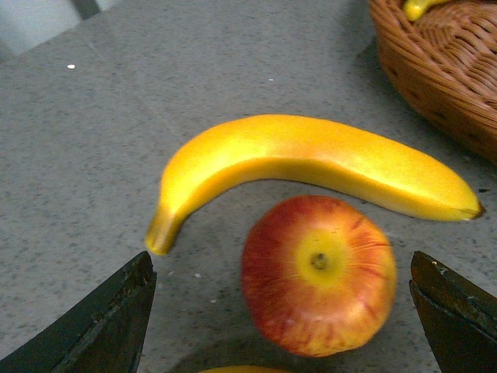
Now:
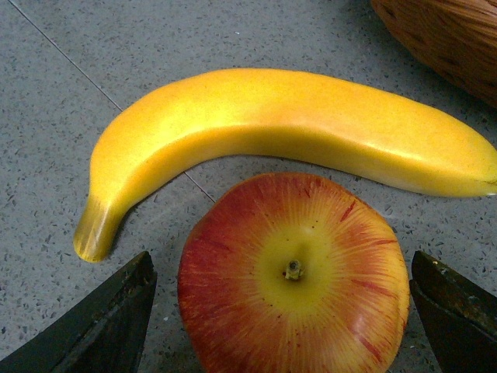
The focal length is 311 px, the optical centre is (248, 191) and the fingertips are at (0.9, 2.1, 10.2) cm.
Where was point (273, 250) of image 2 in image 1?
[307, 246]
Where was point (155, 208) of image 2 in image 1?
[205, 216]
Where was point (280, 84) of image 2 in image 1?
[309, 128]
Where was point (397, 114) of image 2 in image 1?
[395, 156]
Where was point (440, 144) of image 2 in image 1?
[427, 180]
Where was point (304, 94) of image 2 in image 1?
[326, 137]
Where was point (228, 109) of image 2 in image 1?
[270, 145]
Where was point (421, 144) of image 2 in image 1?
[411, 179]
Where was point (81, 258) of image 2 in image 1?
[152, 251]
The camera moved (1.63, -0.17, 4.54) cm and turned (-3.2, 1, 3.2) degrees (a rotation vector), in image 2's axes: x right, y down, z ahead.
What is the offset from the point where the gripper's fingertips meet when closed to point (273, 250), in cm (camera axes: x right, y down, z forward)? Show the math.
In image 1: (307, 246)
Lens distortion: small
With the camera's turn undone = (307, 246) rotated by (3.2, -1, -3.2) degrees = (303, 225)
Parallax in x = 303 - 273 = 30 px
Pixels from centre = 303 - 248 = 55 px
Depth = (focal length · move right - pixels from centre · move ahead) / parallax = (311 · 1.63 - 55 · 4.54) / 30 = (506.93 - 249.7) / 30 = 257.23 / 30 = 8.6 cm
Right of the camera = (x - centre x) · depth / focal length = (273 - 248) · 8.6 / 311 = 0.7 cm
Down from the camera = (y - centre y) · depth / focal length = (250 - 191) · 8.6 / 311 = 1.6 cm
Offset = (right, down, depth) - fingertips = (0.7, 1.6, 8.6) - (0.9, 2.1, 10.2) = (-0.2, -0.5, -1.6) cm
Is that point where the fingertips would close? maybe
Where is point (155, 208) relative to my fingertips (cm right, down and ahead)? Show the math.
In image 1: (205, 216)
Lens distortion: small
With the camera's turn undone = (205, 216) rotated by (3.2, -1, -3.2) degrees = (201, 201)
Parallax in x = 201 - 155 = 46 px
Pixels from centre = 201 - 248 = -47 px
Depth = (focal length · move right - pixels from centre · move ahead) / parallax = (311 · 1.63 - (-47) · 4.54) / 46 = (506.93 - (-213.38)) / 46 = 720.31 / 46 = 15.7 cm
Right of the camera = (x - centre x) · depth / focal length = (155 - 248) · 15.7 / 311 = -4.7 cm
Down from the camera = (y - centre y) · depth / focal length = (208 - 191) · 15.7 / 311 = 0.9 cm
Offset = (right, down, depth) - fingertips = (-4.7, 0.9, 15.7) - (0.9, 2.1, 10.2) = (-5.6, -1.2, 5.5) cm
Is that point where the fingertips would close? no
